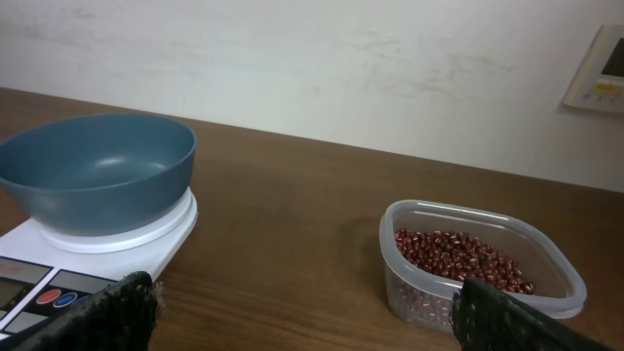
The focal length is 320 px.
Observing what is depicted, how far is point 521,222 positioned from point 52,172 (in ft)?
1.592

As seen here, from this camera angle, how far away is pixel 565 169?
1.896 feet

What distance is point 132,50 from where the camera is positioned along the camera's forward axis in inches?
24.06

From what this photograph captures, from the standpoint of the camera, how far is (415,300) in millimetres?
266

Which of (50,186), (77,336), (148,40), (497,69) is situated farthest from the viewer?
(148,40)

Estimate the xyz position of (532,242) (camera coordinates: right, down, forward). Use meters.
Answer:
(0.216, 0.065, 0.303)

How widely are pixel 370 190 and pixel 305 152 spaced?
14.9 cm

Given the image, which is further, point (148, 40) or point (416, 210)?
point (148, 40)

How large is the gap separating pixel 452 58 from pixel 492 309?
0.538 meters

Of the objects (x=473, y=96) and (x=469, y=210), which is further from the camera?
(x=473, y=96)

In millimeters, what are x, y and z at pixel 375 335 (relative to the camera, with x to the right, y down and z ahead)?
(58, 140, 274)

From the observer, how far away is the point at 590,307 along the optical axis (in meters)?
0.330

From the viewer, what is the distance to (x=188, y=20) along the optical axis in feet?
1.868

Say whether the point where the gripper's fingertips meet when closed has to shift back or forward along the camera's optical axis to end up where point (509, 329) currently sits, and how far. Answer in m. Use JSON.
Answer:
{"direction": "back", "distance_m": 0.023}

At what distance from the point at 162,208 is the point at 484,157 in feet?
1.829

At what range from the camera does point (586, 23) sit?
473mm

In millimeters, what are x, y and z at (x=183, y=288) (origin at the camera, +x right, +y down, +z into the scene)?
(-117, 105, 294)

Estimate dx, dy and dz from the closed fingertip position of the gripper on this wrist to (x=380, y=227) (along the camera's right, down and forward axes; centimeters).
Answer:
(6.7, 1.4, 20.2)

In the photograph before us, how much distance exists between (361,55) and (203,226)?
1.265ft

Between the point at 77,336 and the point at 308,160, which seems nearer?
the point at 77,336

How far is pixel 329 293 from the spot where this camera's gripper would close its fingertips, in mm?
228

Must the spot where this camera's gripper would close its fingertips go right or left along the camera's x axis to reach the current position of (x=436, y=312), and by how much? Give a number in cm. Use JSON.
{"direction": "right", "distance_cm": 10.7}

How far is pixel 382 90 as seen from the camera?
1.865 feet

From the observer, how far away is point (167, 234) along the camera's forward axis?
1.047 feet

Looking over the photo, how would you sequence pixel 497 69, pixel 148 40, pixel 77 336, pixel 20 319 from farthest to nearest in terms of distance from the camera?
pixel 148 40 → pixel 497 69 → pixel 20 319 → pixel 77 336

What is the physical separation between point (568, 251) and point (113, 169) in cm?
58.3

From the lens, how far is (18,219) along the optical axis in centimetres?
34.6
